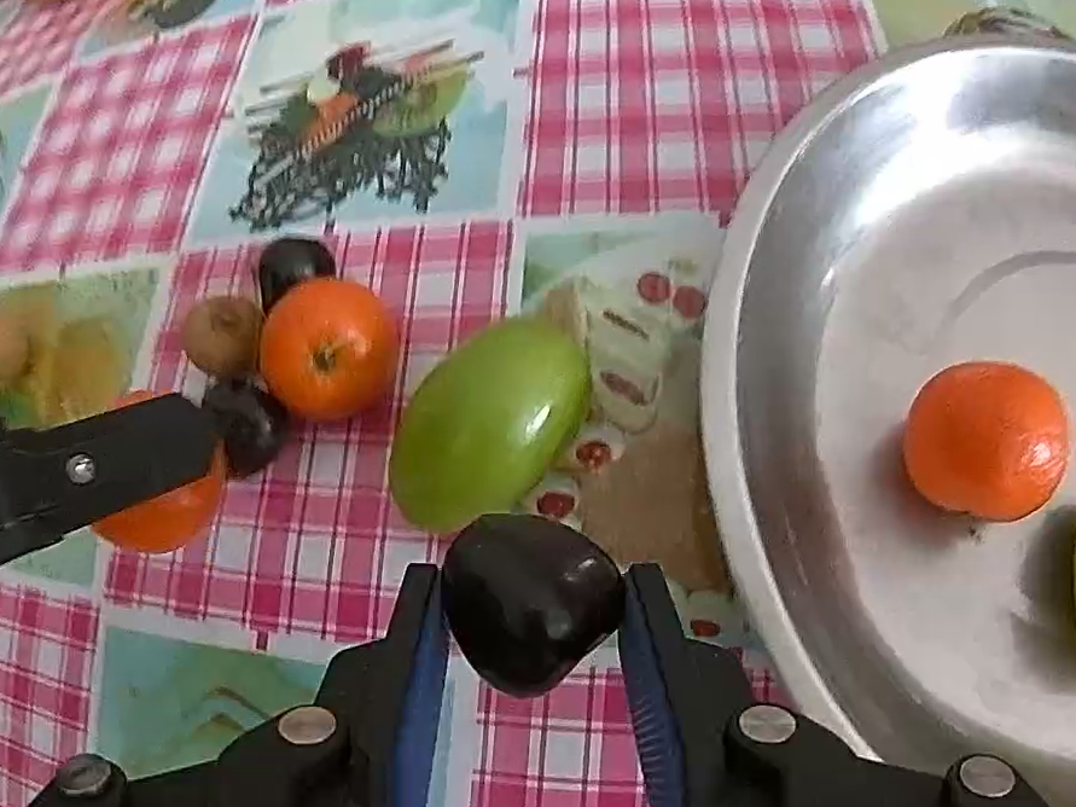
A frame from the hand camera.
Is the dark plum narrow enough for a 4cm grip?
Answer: yes
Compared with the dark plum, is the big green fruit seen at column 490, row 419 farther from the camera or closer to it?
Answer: farther
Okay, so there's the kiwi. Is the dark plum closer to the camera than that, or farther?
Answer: closer
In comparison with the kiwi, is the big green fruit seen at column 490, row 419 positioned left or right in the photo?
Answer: right
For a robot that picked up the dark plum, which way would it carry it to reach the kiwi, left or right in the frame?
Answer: left
